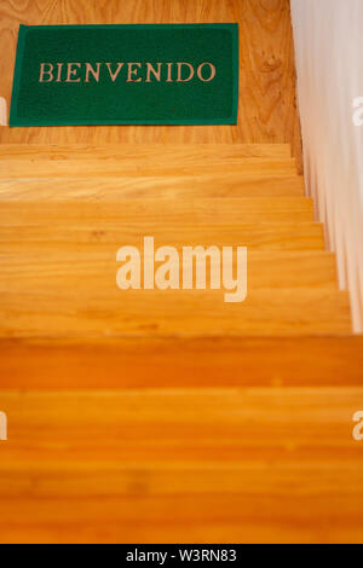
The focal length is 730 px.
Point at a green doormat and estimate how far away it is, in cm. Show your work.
Location: (126, 75)
Endpoints: (15, 77), (237, 73)
Span in the image = √((237 - 15)² + (77 - 73)²) = 222 px
Physical span ≈ 69.0 cm
Distance = focal length × physical span / span in the image = 730 × 69.0 / 222 = 226.9 cm
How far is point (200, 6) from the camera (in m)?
2.338
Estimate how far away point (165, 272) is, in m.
1.264
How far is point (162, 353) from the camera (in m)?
1.077
